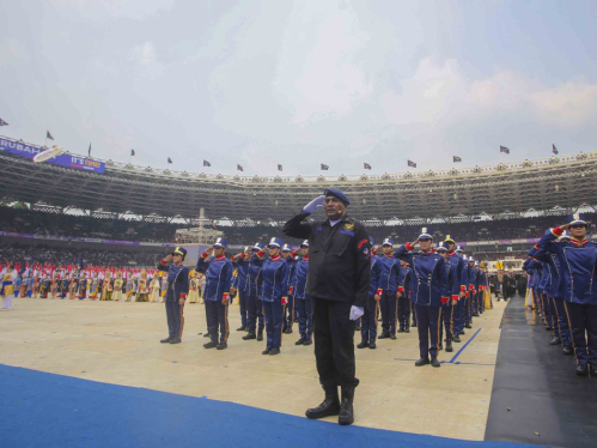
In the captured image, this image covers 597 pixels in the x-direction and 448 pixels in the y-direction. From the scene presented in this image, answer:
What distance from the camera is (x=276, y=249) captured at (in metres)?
7.02

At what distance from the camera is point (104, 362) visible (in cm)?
530

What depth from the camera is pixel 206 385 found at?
407cm

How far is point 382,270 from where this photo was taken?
25.9 ft

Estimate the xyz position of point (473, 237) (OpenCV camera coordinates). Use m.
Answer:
(20.89, 1.65, 42.56)

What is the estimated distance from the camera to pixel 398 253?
555 cm

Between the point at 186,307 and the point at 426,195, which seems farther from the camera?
the point at 426,195

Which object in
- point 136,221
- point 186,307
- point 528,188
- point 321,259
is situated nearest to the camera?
point 321,259

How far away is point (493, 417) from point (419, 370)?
1.75 meters

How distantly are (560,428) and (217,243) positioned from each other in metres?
5.93

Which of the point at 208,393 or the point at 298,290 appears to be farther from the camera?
the point at 298,290

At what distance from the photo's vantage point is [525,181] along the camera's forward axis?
101ft

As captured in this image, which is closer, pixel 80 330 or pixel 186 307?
pixel 80 330

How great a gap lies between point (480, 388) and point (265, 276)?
3.99 metres

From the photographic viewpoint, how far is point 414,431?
258 cm

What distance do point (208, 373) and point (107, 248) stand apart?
49.2 meters

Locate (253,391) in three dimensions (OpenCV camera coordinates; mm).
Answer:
(-437, 1662, 3780)

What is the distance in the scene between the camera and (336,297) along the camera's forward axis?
3.22m

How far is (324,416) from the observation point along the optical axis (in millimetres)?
3071

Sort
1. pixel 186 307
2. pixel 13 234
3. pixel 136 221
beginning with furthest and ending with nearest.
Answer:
pixel 136 221, pixel 13 234, pixel 186 307

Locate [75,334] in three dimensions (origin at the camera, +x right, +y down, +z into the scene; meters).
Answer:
(-4.37, 2.20, 7.91)

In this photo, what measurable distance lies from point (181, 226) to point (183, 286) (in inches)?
1776

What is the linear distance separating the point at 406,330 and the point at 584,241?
4.92 metres
